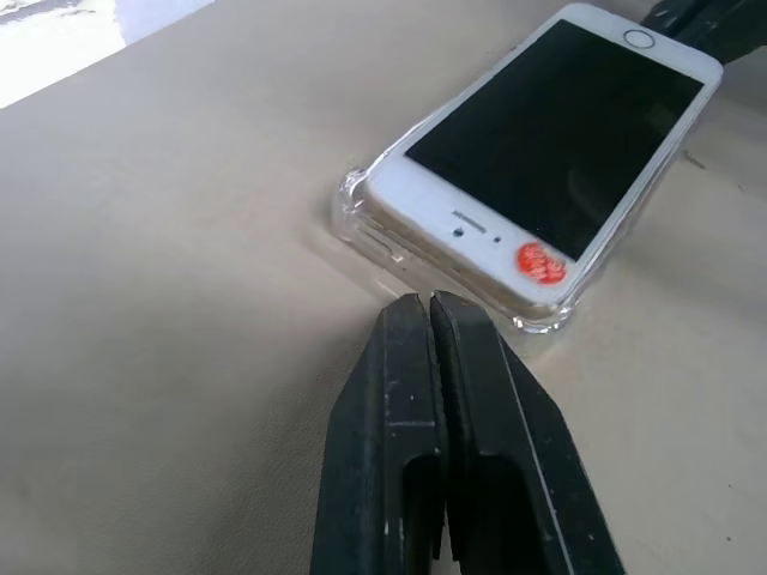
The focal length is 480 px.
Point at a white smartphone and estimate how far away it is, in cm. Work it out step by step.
Location: (523, 176)
Endpoints: (473, 83), (640, 198)
Apparent size = sqrt((640 - 473)^2 + (198 - 83)^2) = 203 px
True size: about 5.3 cm
Depth = focal length * true size / apparent size = 480 * 5.3 / 203 = 12.5 cm
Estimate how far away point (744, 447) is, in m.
0.10
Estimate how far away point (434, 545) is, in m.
0.06
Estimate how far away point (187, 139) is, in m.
0.12
